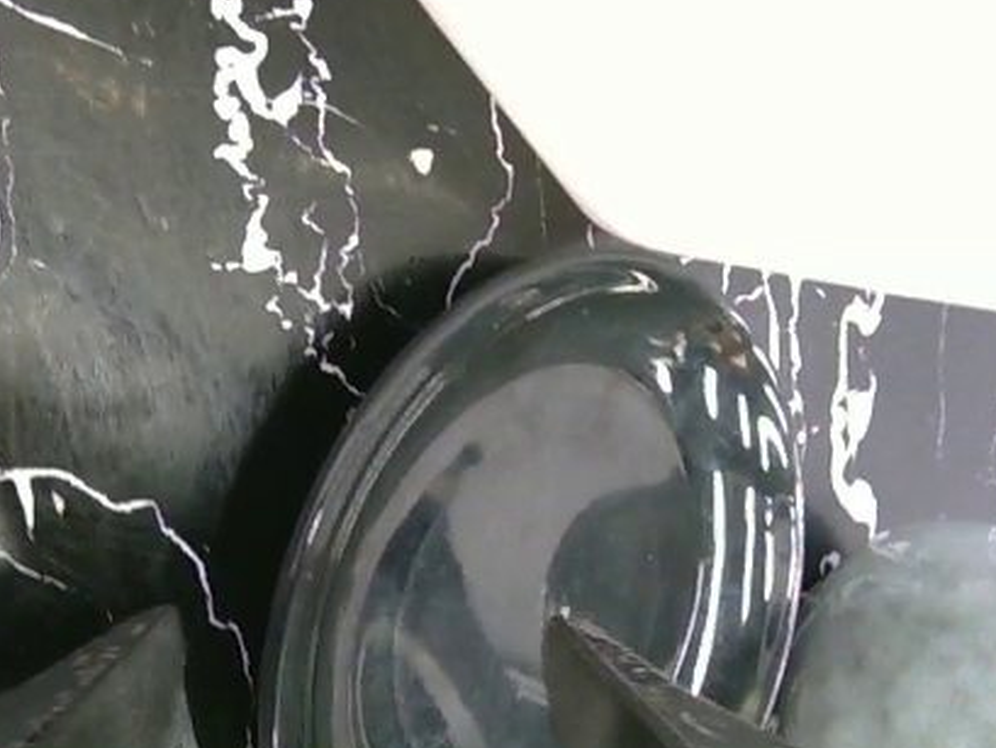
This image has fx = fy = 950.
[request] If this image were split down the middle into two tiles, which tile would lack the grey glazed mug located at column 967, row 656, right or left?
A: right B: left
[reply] B
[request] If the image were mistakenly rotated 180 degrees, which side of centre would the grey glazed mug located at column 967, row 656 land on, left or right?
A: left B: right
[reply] A
